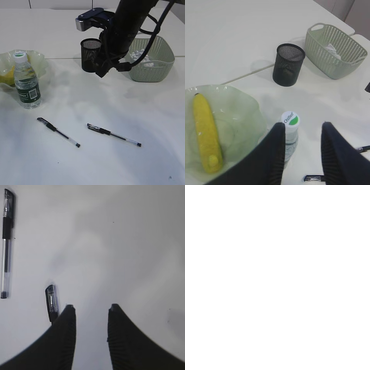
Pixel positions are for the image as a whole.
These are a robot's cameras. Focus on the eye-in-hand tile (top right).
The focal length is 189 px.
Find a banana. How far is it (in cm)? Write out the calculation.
Pixel: (205, 133)
Opposite edges: (200, 93), (213, 173)
Span in the image = √((213 - 200)² + (173 - 93)²) = 81 px
Real span ≈ 17.4 cm
Distance from the camera = focal length × real span / span in the image = 189 × 17.4 / 81 = 40.6 cm
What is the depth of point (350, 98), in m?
0.619
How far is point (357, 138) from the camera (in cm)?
51.9
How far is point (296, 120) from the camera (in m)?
0.293
